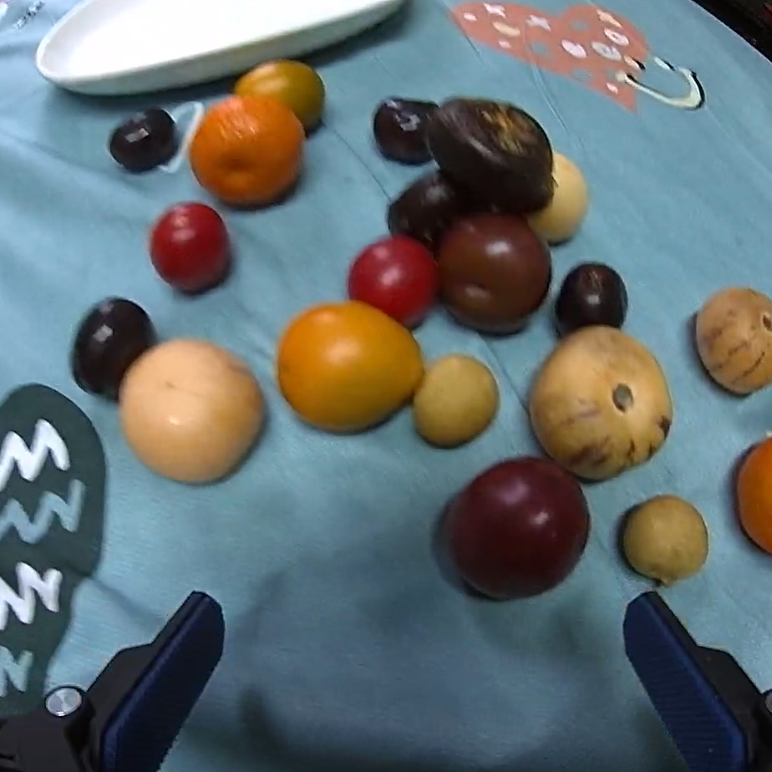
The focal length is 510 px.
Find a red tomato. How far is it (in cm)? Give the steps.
Location: (396, 276)
Endpoints: (358, 256), (436, 296)
Size in pixels = sqrt((436 - 358)^2 + (296 - 256)^2) = 88 px
Real size: about 2.8 cm
Depth = focal length * real size / size in pixels = 510 * 2.8 / 88 = 16.2 cm
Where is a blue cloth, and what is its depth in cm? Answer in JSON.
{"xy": [405, 770], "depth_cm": 12.7}
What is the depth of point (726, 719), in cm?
6.3
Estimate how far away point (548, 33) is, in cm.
24.7
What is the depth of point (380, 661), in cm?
13.7
